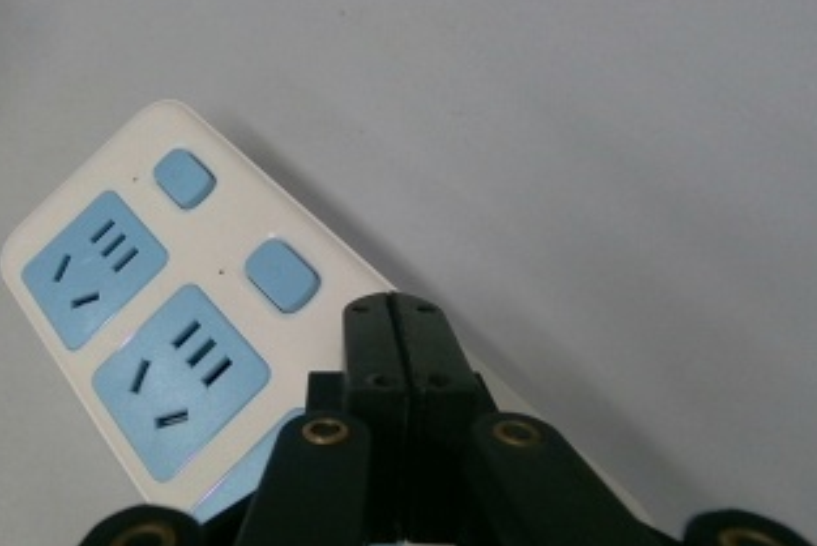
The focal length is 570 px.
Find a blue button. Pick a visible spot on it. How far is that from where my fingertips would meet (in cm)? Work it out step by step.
Where the fingertips would meet: pixel (375, 330), depth ≈ 11.2 cm
Blue button: pixel (283, 278), depth ≈ 12.7 cm
Forward = object depth - fingertip depth = 12.7 - 11.2 = 1.5 cm
Right of the fingertips ≈ -1.9 cm
Down from the fingertips ≈ -1.1 cm
Total distance = √(forward² + right² + down²) = √(1.5² + (-1.9)² + (-1.1)²) = 2.7 cm
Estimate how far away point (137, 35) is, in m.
0.220
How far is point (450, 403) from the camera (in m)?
0.073
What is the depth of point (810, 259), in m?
0.125
